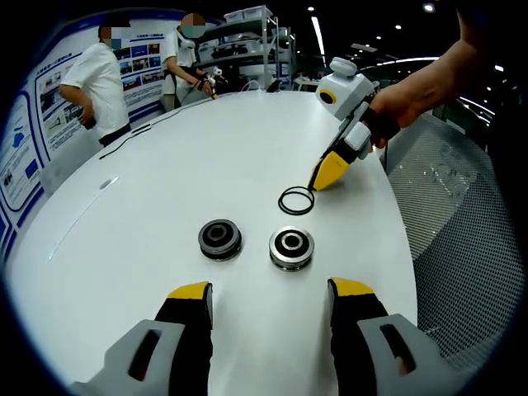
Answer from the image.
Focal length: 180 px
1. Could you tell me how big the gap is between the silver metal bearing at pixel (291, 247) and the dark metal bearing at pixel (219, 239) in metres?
0.028 metres
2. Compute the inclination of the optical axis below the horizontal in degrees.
40°
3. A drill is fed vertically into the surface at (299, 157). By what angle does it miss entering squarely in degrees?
0°
